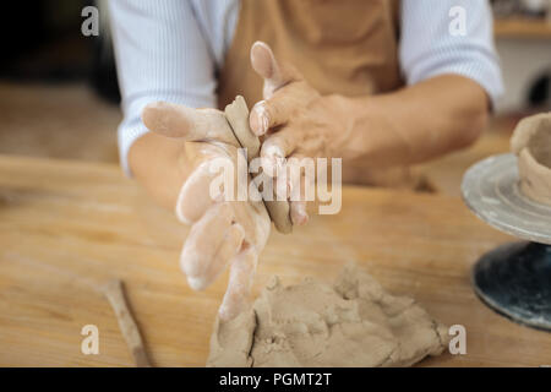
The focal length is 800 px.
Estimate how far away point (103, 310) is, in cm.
89.7
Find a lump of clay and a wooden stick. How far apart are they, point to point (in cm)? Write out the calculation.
Lump of clay: pixel (327, 327), depth: about 81.2 cm
Wooden stick: pixel (126, 322), depth: about 86.8 cm
Offset across the image: about 21.5 cm
Depth offset = 86.8 - 81.2 = 5.6 cm
Distance = sqrt(offset across the image^2 + depth offset^2) = sqrt(21.5^2 + 5.6^2) = 22.2 cm
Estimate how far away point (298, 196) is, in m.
0.765
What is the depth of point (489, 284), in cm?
90.1
